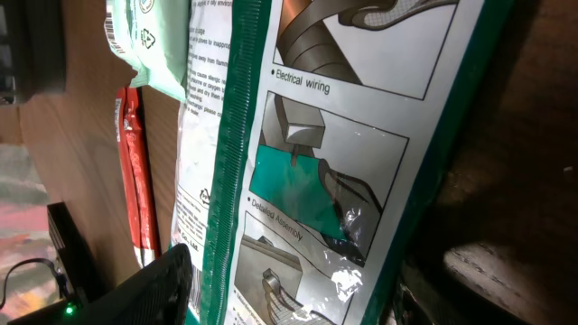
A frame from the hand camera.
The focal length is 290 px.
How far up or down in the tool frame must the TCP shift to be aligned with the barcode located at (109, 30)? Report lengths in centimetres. Up: 7.0 centimetres.
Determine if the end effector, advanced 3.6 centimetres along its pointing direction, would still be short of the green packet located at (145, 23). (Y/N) Y.
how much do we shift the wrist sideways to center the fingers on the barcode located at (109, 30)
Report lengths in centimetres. Left: 10.3 centimetres.
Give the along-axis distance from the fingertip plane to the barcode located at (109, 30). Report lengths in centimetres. ~11.1 centimetres.
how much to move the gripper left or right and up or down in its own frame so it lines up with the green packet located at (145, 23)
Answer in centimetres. Left: 6.7 centimetres, up: 7.4 centimetres.
